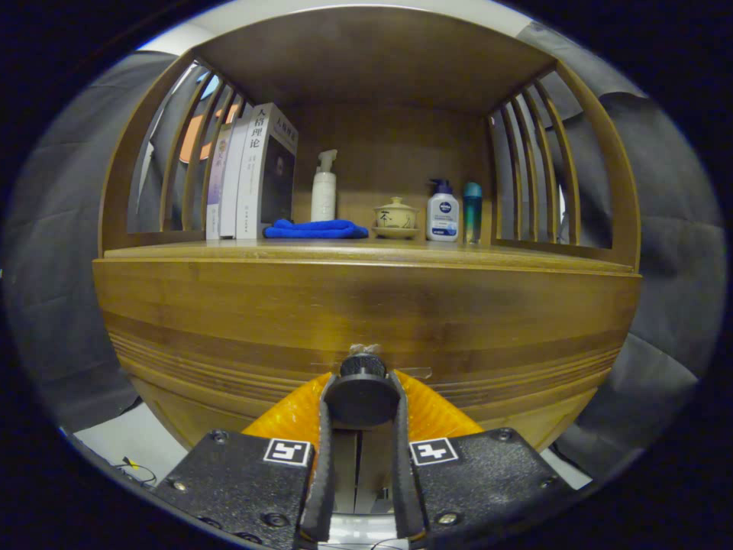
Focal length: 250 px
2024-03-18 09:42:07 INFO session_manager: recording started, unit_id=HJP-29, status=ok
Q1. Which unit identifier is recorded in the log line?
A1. The unit identifier recorded in the log line is HJP-29.

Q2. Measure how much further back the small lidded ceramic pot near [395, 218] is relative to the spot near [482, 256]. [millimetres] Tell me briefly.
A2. By about 261 millimetres.

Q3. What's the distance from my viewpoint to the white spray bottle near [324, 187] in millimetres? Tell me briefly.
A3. It's about 424 millimetres away.

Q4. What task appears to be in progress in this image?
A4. Opening or closing a drawer

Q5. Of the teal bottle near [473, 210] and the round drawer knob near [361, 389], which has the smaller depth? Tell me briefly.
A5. The round drawer knob is the nearer one.

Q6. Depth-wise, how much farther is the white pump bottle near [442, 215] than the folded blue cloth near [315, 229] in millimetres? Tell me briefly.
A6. Close to 92 millimetres.

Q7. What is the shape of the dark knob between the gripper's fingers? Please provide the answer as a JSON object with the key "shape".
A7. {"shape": "round"}

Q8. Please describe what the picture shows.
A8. A gripper with orange and black fingers is positioned at the front of a wooden cabinet, whose shelf holds books, a blue cloth, a lidded pot and several bottles.

